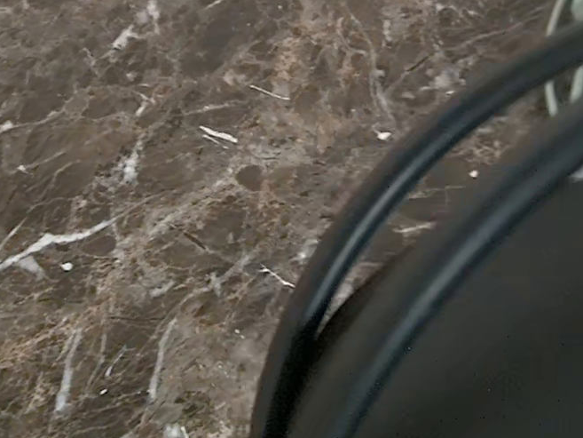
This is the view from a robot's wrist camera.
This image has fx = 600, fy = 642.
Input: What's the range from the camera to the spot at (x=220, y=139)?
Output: 37.3cm
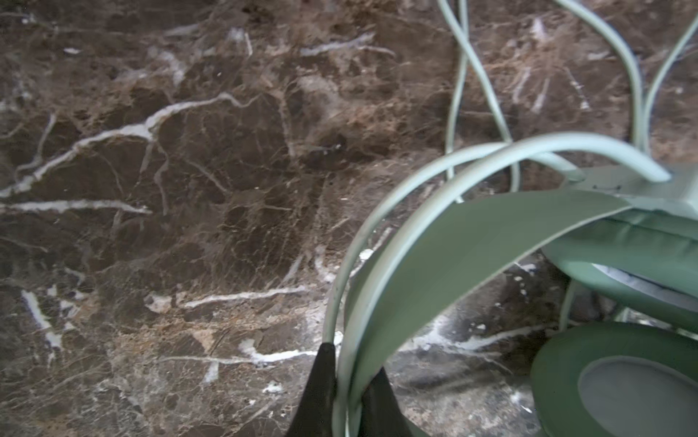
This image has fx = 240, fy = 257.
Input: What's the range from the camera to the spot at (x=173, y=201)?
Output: 15.5cm
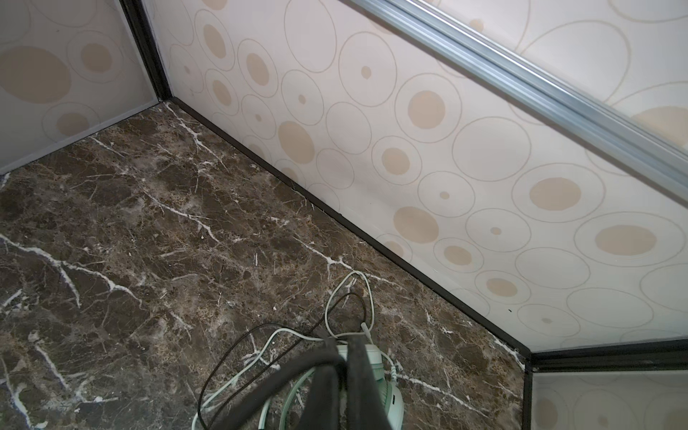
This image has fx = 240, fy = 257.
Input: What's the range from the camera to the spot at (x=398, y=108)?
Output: 40.0cm
